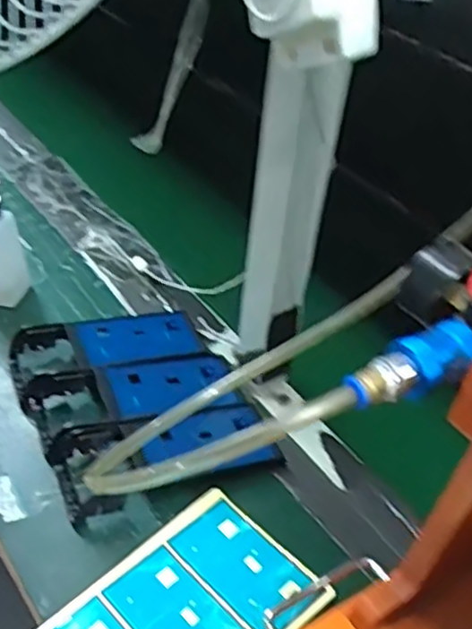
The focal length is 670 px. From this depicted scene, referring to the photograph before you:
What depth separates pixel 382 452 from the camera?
670mm

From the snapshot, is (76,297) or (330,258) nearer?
(330,258)

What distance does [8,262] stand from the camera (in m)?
0.81

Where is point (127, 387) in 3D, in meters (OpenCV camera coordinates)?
(-0.113, 0.077, 0.695)

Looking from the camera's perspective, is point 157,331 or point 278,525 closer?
point 278,525

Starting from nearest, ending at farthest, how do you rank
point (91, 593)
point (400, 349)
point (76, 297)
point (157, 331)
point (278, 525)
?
point (400, 349) < point (91, 593) < point (278, 525) < point (157, 331) < point (76, 297)

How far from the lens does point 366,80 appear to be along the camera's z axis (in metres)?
0.56

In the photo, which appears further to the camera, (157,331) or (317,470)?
(157,331)

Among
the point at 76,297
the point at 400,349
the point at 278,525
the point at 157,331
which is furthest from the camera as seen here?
the point at 76,297

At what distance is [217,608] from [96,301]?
1.477ft

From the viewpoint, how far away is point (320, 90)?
533 millimetres

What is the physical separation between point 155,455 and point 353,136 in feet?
1.04

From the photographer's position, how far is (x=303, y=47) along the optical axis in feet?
1.60

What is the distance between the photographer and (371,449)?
67.5 centimetres

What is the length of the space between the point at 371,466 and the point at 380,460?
0.01m

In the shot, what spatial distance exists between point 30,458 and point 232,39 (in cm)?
58.6

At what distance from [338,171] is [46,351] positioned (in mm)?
368

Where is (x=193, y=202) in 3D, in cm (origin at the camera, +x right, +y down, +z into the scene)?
(-6.9, -16.5, 109.3)

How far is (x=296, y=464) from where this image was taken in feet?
2.16

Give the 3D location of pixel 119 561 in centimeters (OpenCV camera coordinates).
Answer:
(-10.3, 21.9, 56.4)

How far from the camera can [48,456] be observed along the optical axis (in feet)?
2.09

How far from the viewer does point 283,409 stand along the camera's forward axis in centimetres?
71.8

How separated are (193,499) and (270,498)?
0.248 ft
